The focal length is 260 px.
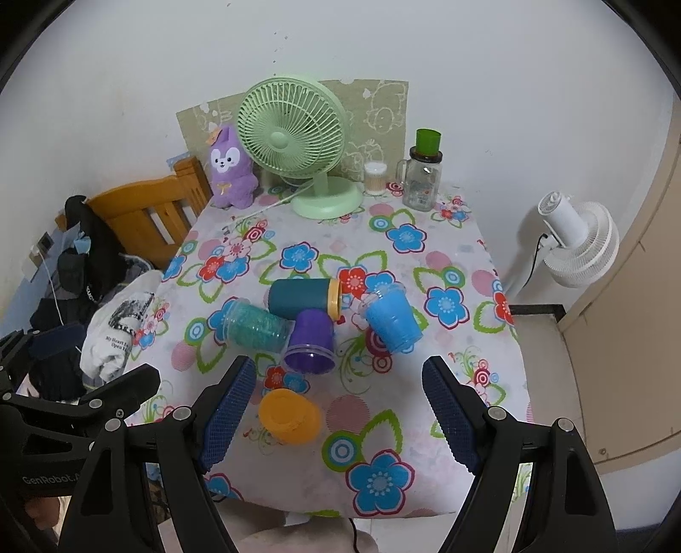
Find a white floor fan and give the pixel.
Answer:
(579,243)

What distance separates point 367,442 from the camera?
29.8 cm

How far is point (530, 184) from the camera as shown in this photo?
0.596 m

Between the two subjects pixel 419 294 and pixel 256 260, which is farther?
pixel 256 260

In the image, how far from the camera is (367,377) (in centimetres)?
35.4

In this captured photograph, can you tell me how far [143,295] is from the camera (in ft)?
2.044

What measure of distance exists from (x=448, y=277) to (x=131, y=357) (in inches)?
24.66

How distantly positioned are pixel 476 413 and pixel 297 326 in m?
0.298

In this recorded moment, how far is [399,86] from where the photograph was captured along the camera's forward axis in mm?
452

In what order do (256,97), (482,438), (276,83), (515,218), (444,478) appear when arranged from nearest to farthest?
1. (482,438)
2. (444,478)
3. (276,83)
4. (256,97)
5. (515,218)

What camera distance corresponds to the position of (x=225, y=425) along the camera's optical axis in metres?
0.081

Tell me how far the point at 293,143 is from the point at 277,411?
0.400 metres

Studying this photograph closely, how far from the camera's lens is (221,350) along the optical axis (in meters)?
0.392

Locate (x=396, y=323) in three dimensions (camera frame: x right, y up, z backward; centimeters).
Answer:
(7.8, -4.3, -34.4)

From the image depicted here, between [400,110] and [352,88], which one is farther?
[400,110]

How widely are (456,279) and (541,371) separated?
1.098 meters

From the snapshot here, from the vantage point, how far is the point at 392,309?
34.8 cm

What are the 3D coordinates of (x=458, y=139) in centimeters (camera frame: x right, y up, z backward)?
(30.7, 38.9, -53.9)
